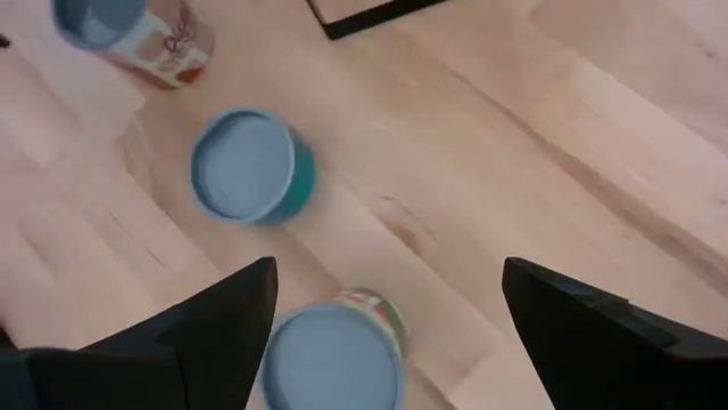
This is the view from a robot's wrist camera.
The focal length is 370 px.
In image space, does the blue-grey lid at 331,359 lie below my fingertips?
Yes.

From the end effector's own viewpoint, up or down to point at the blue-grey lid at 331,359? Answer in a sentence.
For pointing at the blue-grey lid at 331,359, the required shift in the wrist image is down.

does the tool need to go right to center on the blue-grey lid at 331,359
no

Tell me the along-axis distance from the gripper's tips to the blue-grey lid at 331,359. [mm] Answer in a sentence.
Only counting the approach direction, the blue-grey lid at 331,359 is forward of the fingertip plane by 31 millimetres.

